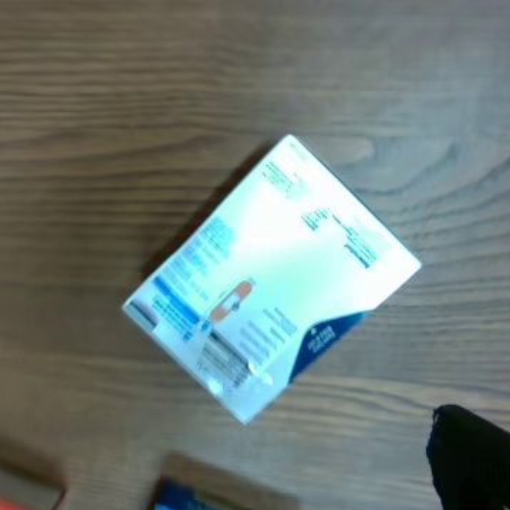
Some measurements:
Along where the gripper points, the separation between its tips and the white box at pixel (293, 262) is 10.9 centimetres.
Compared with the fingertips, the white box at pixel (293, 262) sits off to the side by 3.8 centimetres right.
